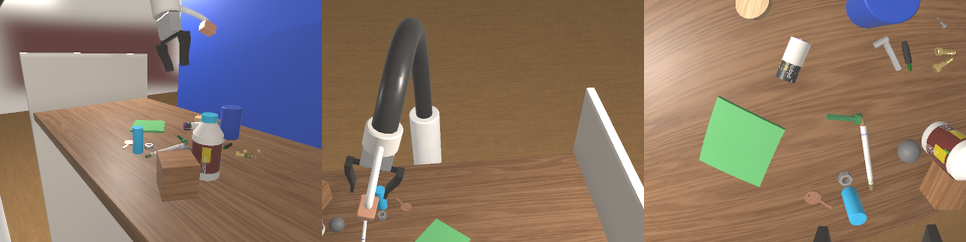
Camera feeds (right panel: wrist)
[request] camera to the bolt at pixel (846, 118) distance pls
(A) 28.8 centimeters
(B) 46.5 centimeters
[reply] A
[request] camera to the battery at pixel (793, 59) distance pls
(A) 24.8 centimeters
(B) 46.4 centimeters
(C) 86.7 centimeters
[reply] A
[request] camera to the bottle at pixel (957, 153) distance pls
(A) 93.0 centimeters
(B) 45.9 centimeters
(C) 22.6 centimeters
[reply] C
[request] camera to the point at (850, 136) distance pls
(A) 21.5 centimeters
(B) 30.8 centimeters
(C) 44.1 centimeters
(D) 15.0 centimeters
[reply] B
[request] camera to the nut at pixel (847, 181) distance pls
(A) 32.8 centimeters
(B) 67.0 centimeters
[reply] A
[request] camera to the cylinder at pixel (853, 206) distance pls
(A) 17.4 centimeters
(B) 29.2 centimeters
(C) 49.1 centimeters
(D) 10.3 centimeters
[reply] B
